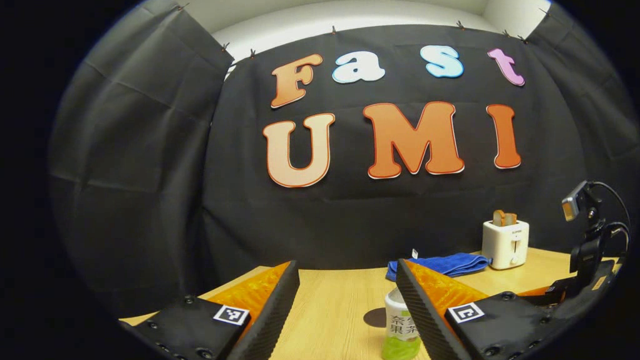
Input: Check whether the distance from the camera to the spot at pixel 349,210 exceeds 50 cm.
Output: Yes.
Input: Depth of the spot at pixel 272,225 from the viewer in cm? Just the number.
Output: 71
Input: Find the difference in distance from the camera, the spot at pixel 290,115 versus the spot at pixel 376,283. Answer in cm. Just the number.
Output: 23
